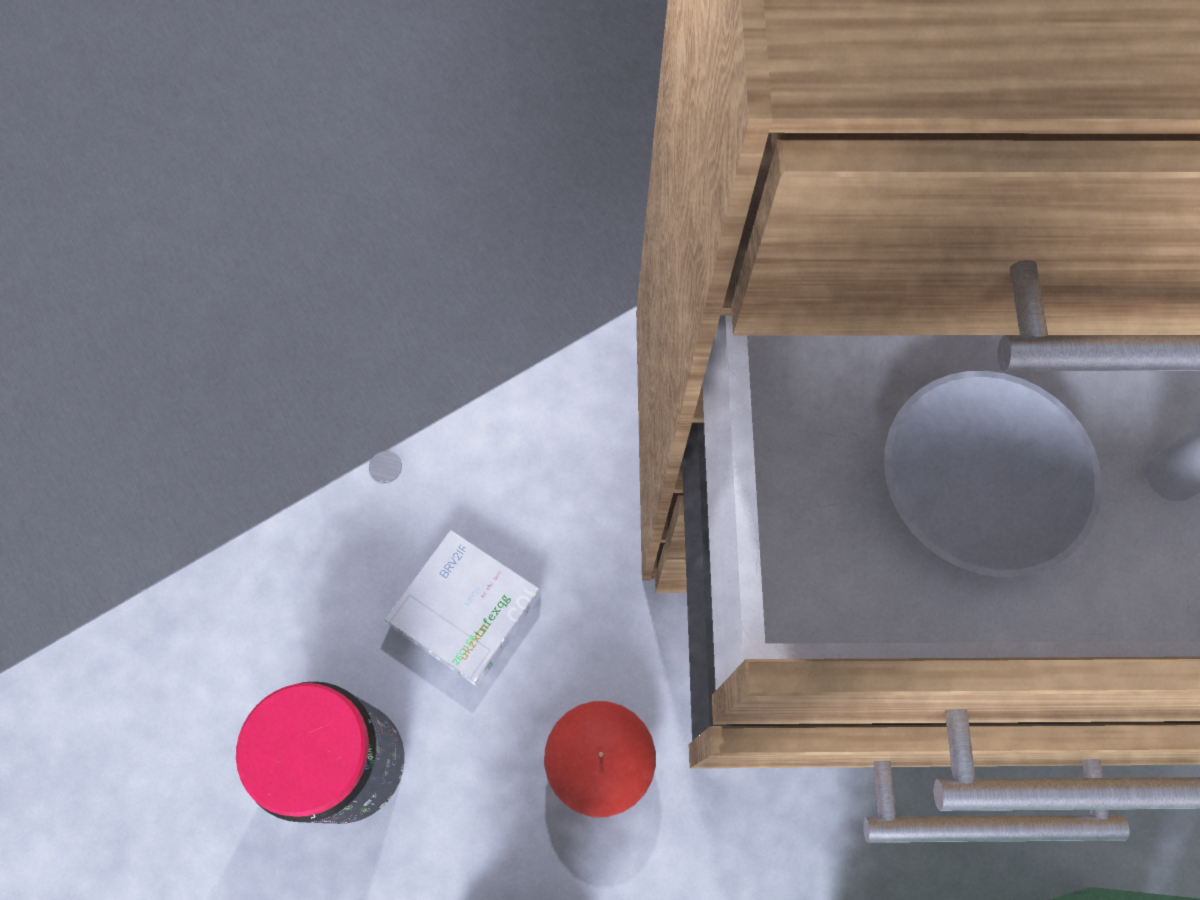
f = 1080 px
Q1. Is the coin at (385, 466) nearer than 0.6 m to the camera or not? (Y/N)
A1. N

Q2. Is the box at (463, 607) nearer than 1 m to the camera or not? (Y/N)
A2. Y

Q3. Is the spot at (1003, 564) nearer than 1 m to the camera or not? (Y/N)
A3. Y

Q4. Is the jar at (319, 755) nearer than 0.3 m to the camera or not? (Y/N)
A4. N

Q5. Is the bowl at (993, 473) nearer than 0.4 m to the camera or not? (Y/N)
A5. N

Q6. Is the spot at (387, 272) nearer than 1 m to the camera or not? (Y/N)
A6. N

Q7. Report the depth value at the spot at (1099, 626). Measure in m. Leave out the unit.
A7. 0.462

